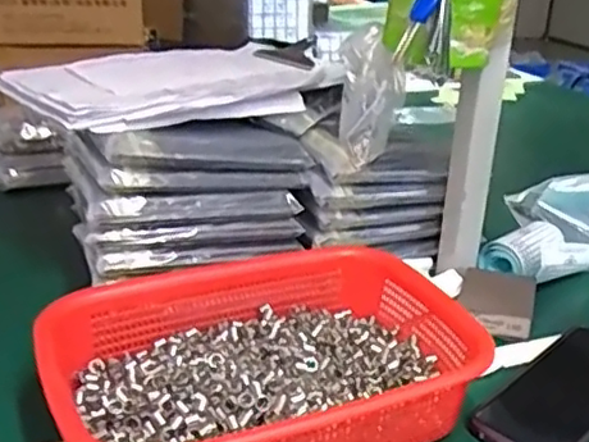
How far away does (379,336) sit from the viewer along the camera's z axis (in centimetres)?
59.8

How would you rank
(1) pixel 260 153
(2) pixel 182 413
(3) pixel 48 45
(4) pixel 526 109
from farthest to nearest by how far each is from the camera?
(4) pixel 526 109, (3) pixel 48 45, (1) pixel 260 153, (2) pixel 182 413

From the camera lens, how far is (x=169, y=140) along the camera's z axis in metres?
0.675

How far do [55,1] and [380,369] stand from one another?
106.8cm

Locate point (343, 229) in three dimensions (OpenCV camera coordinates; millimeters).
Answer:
(48, 9, 722)

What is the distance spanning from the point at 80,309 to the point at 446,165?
0.379 meters

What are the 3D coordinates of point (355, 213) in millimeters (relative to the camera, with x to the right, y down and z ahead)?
(59, -7, 721)

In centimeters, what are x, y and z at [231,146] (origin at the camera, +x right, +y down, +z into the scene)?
(-5.7, -6.8, 69.5)

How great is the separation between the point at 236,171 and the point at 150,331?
17.4 cm

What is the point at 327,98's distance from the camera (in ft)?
2.600

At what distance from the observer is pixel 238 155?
2.279ft

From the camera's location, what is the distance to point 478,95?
0.671m

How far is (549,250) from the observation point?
0.740 m

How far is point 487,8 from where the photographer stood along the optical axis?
61.5 centimetres

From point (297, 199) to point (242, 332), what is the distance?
16.7 cm

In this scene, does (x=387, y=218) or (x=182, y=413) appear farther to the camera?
(x=387, y=218)

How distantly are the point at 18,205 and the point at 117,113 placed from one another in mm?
403

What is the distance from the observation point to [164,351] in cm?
57.9

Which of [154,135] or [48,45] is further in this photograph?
[48,45]

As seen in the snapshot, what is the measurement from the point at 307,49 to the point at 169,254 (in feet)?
1.112

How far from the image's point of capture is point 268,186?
2.301 feet

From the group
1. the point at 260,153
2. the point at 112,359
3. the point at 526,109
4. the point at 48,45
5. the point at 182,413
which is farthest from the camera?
the point at 526,109

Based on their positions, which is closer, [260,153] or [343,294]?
[343,294]
